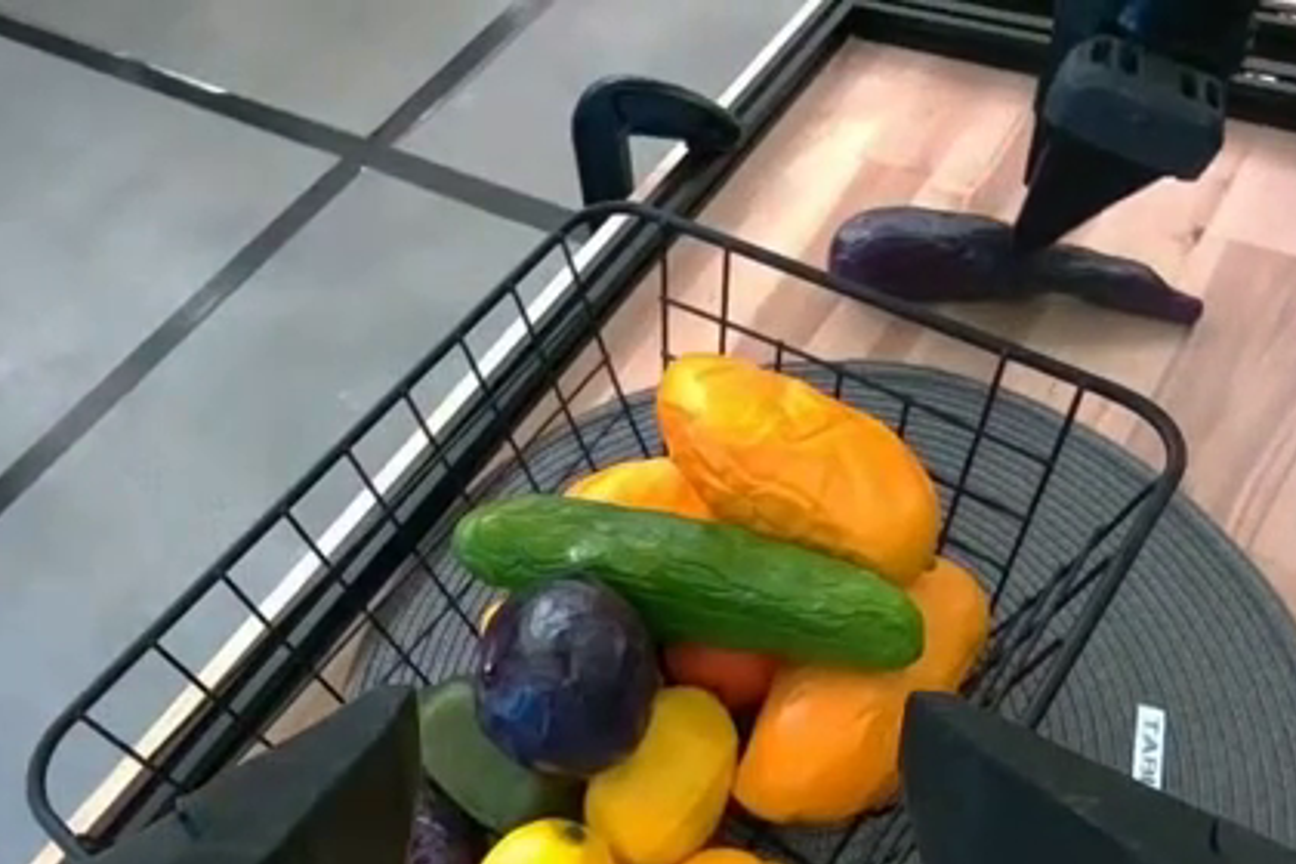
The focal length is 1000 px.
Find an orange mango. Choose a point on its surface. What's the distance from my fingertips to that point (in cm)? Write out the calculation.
Where the fingertips would meet: pixel (683, 738), depth ≈ 11.0 cm
Orange mango: pixel (797, 458), depth ≈ 32.0 cm
Forward = object depth - fingertip depth = 32.0 - 11.0 = 21.0 cm
Right of the fingertips ≈ 5.6 cm
Down from the fingertips ≈ -5.3 cm
Straight-line distance = √(forward² + right² + down²) = √(21.0² + 5.6² + (-5.3)²) = 22.4 cm
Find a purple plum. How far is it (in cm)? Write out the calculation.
Location: (569, 671)
Edge pixels: (528, 765), (605, 587)
Size in the image = √((605 - 528)² + (765 - 587)²) = 194 px
Real size ≈ 6.0 cm
Distance from the camera = focal length · real size / size in the image = 1000 · 6.0 / 194 = 30.9 cm
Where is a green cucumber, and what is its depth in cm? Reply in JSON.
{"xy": [695, 581], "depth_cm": 33.0}
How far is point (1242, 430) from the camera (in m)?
0.42
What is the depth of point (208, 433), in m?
1.73
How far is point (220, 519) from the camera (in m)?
1.63
